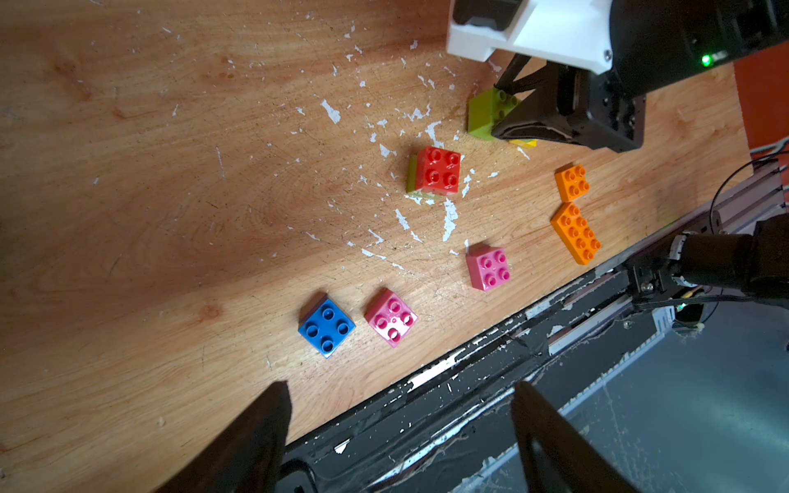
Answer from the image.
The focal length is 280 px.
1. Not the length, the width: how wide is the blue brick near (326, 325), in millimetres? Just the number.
33
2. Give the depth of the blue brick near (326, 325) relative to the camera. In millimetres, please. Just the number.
214
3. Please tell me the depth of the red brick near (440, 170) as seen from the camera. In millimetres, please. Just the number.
224
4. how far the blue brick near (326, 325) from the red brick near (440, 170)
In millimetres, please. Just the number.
146
